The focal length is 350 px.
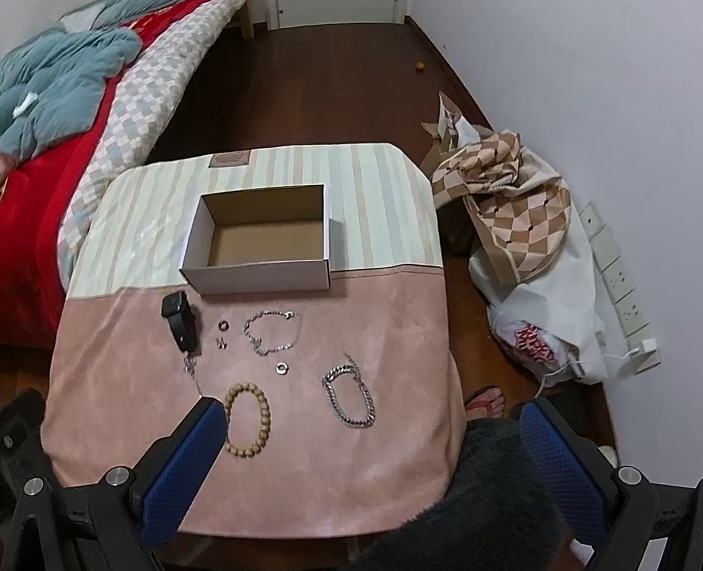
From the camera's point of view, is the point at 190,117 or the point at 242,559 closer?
the point at 242,559

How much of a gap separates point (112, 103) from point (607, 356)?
4.746 feet

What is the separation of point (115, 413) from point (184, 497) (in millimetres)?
413

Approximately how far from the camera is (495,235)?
77.6cm

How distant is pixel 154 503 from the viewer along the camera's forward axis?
0.061 m

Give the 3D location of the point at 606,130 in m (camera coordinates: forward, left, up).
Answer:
(0.622, -0.611, 0.389)

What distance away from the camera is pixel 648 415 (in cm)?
55.3

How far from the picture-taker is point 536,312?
74.0 cm

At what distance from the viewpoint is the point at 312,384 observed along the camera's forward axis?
1.301 ft

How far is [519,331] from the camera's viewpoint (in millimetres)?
754

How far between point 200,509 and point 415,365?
317 mm

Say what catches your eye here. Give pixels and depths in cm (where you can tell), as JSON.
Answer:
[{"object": "dark fuzzy cloth", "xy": [478, 528], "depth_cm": 23.7}, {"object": "bed", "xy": [7, 102]}, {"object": "black smartwatch", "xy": [180, 320], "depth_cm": 38.6}, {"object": "wooden bead bracelet", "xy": [247, 420]}, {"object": "thin silver chain", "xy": [274, 333]}, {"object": "thick silver chain bracelet", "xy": [349, 394]}]

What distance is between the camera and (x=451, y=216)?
940 mm

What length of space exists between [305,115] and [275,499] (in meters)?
1.427

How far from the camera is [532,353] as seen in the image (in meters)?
0.709

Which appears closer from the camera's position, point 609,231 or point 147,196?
point 147,196

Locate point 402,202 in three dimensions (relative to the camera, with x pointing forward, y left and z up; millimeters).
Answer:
(524, -77, 128)

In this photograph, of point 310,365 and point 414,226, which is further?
point 414,226
